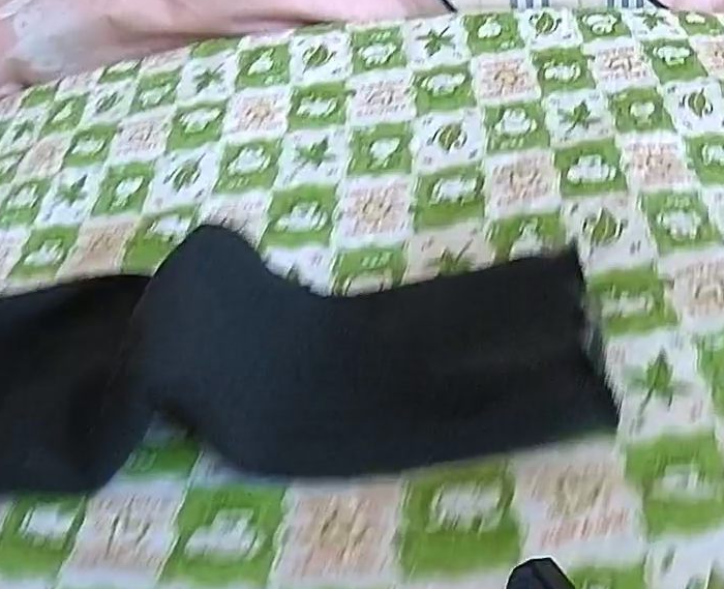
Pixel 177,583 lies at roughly 19.3 cm from the camera.
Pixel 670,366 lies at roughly 23.1 cm from the camera.
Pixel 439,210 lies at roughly 33.7 cm from the camera.
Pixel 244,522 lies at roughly 21.2 cm from the camera.
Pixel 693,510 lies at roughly 18.1 cm from the camera.
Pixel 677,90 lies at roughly 35.5 cm from the camera.
